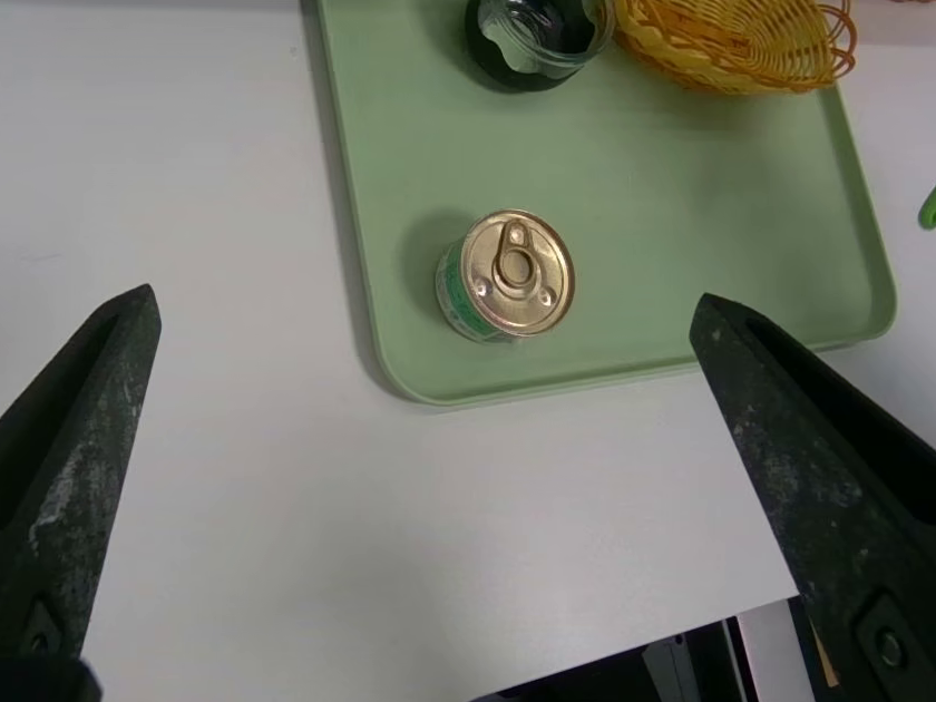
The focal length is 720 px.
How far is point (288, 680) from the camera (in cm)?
32.2
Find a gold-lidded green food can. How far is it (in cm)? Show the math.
Pixel: (505, 281)
Edges: (442, 310), (565, 249)
Size in pixels = √((565 - 442)² + (310 - 249)²) = 137 px
Actual size ≈ 7.1 cm
Depth = focal length · actual size / size in pixels = 720 · 7.1 / 137 = 37.3 cm
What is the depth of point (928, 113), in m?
0.558
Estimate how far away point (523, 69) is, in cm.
39.1
